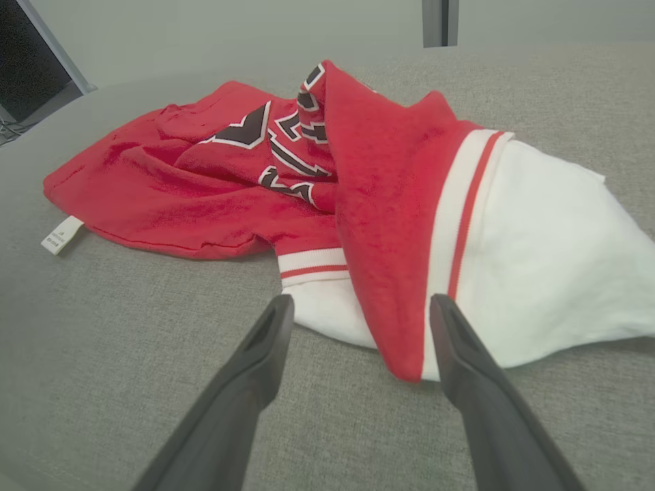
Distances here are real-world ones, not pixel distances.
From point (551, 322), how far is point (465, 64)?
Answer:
about 295 mm
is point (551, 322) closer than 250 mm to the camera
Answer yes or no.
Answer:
yes
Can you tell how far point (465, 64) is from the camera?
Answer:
about 326 mm
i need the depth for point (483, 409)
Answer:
about 66 mm
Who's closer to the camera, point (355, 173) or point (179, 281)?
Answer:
point (355, 173)
